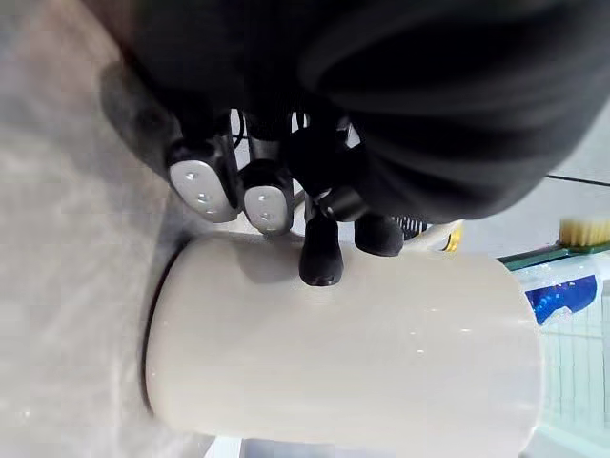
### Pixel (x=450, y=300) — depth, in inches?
approx. 4.3 inches

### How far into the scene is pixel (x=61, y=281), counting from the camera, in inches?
approx. 2.7 inches

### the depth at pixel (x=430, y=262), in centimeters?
approx. 12.3 centimeters

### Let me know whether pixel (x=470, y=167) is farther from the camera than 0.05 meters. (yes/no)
yes

